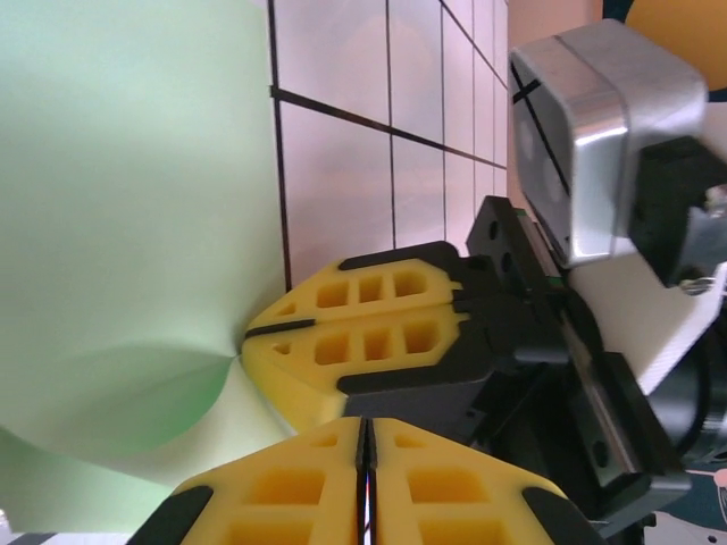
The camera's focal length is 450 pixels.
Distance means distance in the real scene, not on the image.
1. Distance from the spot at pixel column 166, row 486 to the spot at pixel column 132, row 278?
5.5 centimetres
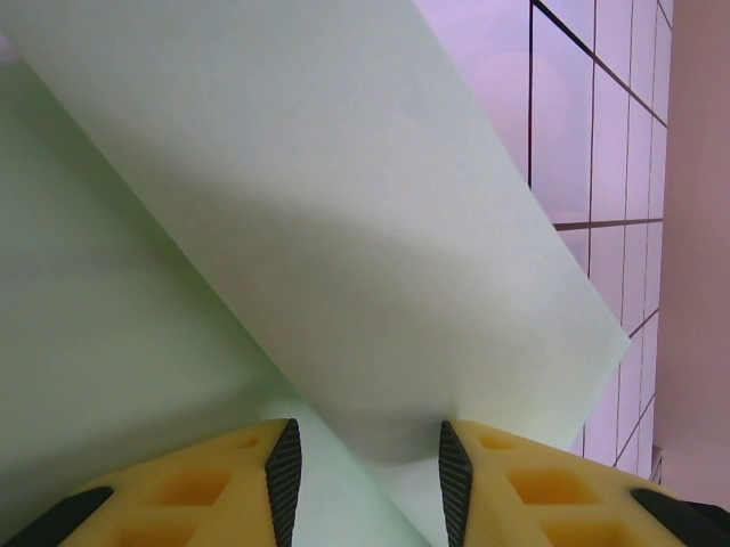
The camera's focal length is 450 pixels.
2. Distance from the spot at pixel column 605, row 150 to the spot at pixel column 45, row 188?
31.9 centimetres
